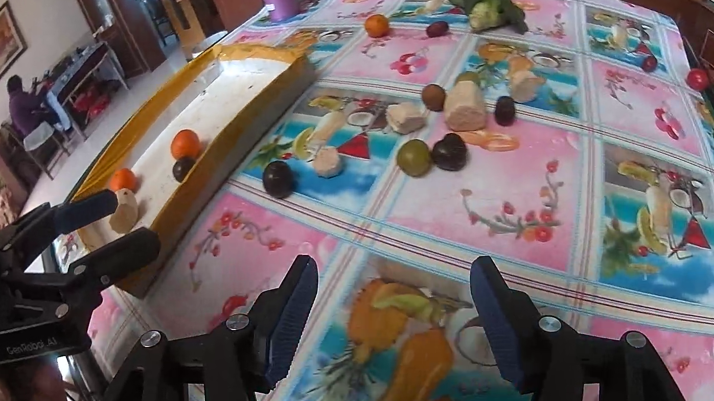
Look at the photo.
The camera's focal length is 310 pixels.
Pushing the dark purple round fruit near (178,169) away from the green fruit near (414,160): left or right, camera view? Return JSON.
Answer:
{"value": "left"}
If an object sitting exactly at the photo's centre swapped places with the dark purple round fruit near (178,169), which way would the dark purple round fruit near (178,169) move, left or right? Return JSON.
Answer:
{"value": "right"}
